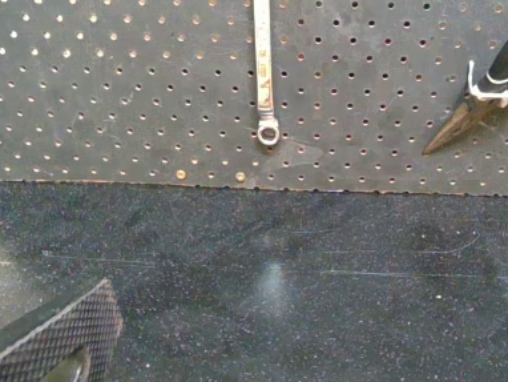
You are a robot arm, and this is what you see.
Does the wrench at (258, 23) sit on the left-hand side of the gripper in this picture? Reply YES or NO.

YES.

